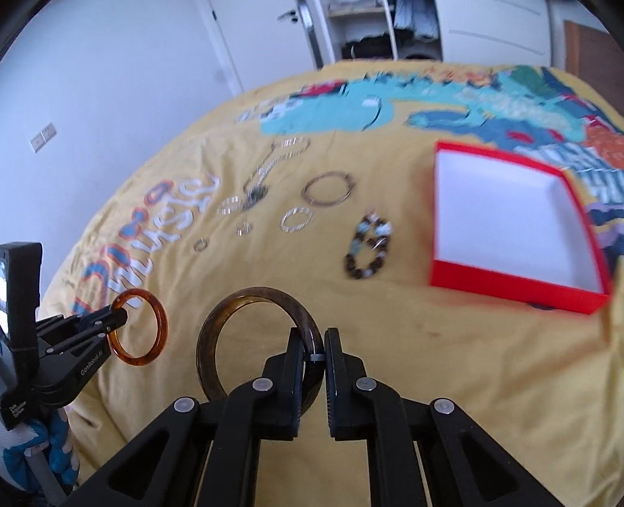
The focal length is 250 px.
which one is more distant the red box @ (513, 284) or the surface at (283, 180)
the surface at (283, 180)
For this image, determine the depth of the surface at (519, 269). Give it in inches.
7.4in
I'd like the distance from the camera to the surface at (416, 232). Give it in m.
0.249m
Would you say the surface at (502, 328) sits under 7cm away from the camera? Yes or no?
no
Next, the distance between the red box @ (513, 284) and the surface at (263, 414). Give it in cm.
20.6cm
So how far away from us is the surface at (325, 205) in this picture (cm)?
31.3cm
